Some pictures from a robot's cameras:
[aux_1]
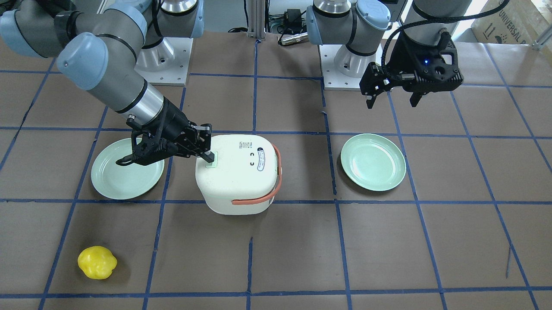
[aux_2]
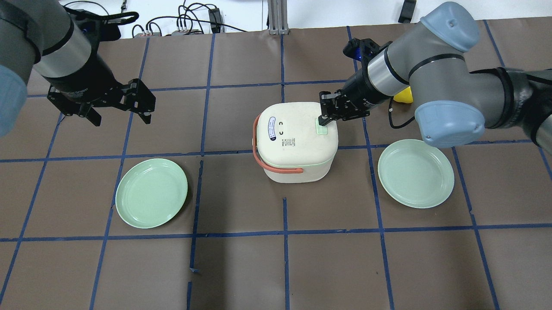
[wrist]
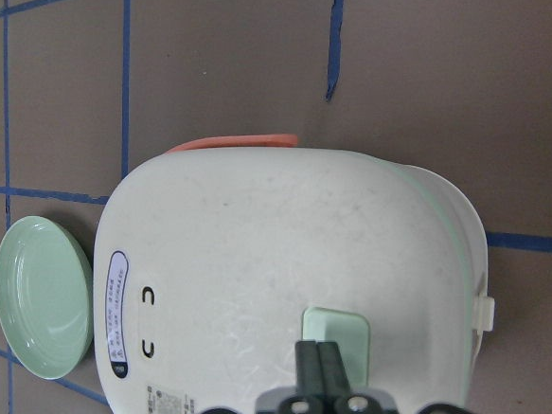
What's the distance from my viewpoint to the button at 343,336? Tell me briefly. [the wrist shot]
Roughly 15.6cm.
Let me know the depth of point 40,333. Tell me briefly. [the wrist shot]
58.2cm or so.
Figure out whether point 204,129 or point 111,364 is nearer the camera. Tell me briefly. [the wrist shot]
Point 111,364 is closest.
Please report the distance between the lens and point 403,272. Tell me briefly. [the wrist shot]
The depth is 14.9cm.
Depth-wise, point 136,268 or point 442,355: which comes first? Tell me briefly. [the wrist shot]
Point 442,355 is closest.
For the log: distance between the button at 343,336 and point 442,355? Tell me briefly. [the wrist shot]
Estimated: 3.4cm.
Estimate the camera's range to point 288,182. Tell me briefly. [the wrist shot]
16.9cm from the camera.
